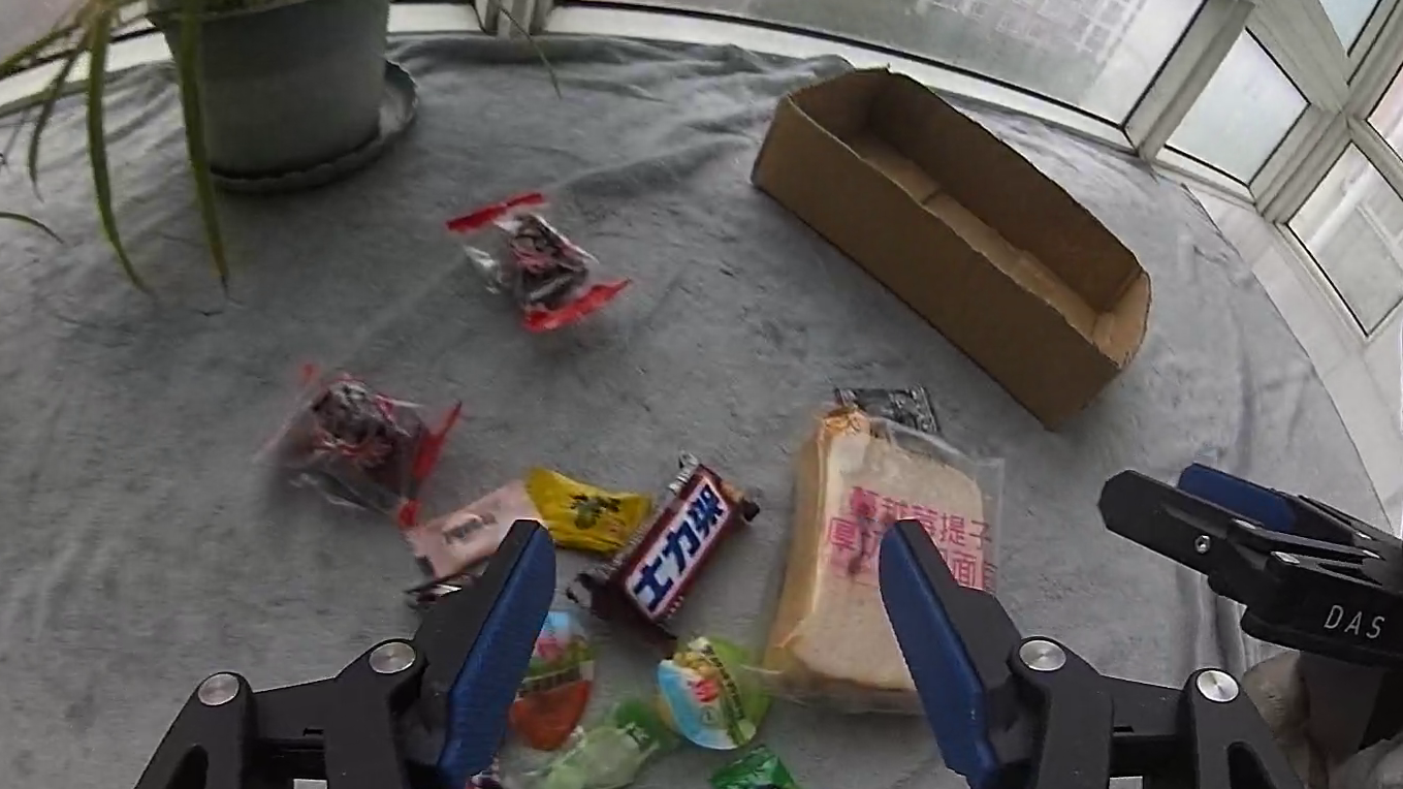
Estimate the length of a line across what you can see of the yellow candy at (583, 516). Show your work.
Real span ≈ 2.5 cm
Edge pixels: (574, 550), (592, 484)
Span in the image = √((592 − 574)² + (550 − 484)²) = 68 px
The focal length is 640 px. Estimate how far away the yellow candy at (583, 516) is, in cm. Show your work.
Distance = focal length × real span ÷ span in the image = 640 × 2.5 ÷ 68 = 23.5 cm
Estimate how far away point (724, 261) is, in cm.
33.5
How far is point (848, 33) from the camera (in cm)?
55.6
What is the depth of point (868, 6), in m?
0.534
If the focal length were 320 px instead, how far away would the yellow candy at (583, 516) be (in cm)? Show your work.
Distance = focal length × real span ÷ span in the image = 320 × 2.5 ÷ 68 = 11.8 cm
